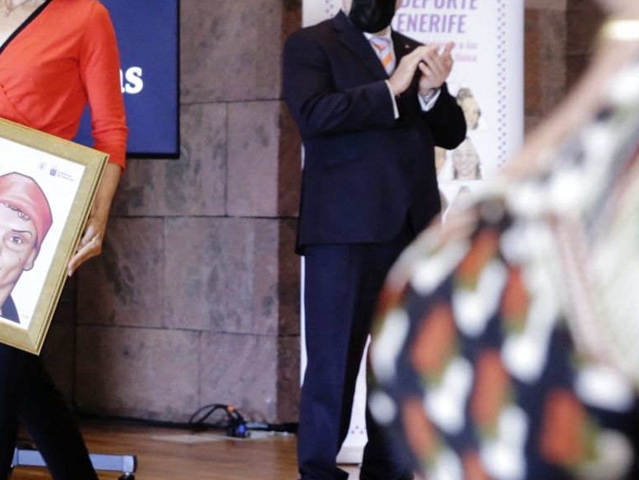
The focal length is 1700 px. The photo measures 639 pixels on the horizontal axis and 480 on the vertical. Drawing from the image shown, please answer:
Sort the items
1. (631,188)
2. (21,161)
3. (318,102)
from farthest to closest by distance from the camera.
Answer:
(318,102)
(21,161)
(631,188)

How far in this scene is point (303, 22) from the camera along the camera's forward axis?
633 centimetres

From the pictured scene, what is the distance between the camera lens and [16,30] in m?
3.35

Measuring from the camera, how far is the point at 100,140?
3428mm

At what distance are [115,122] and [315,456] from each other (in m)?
1.33

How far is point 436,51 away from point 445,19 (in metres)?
1.92

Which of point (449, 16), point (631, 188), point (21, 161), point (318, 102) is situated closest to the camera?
point (631, 188)

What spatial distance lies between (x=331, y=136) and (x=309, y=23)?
67.3 inches

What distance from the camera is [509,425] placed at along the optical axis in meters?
0.67

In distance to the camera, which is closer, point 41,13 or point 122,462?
point 41,13

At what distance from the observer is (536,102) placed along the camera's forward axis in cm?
750

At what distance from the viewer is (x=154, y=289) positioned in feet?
23.9

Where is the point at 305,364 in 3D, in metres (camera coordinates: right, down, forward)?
(-0.05, 0.44, 5.98)

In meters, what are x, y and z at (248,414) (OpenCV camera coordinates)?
(-0.29, 0.71, 6.95)

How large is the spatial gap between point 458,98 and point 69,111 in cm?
306

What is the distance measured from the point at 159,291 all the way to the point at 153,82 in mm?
1330

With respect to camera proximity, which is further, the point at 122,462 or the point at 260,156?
the point at 260,156

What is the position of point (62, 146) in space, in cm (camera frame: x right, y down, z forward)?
(-49, -18, 321)

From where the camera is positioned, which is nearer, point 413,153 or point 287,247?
point 413,153

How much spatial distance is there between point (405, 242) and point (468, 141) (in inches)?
72.7

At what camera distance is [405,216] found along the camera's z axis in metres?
4.47

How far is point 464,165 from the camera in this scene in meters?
6.27

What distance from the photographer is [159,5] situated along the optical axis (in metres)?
6.20
